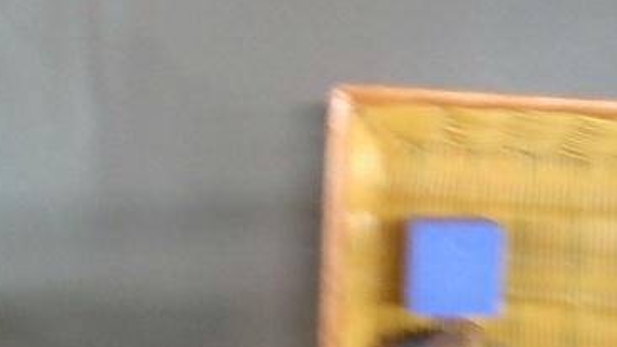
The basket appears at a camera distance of 48.3 cm.
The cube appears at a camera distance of 43.2 cm.
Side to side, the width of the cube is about 6.6 cm.
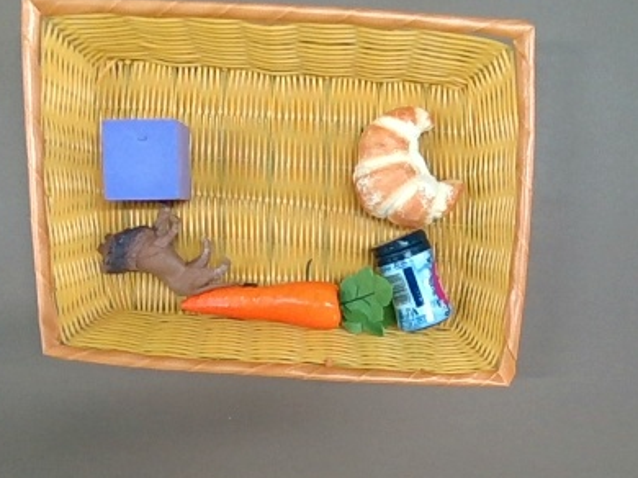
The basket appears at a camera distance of 54.5 cm.
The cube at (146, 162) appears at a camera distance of 50.0 cm.
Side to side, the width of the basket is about 39.3 cm.
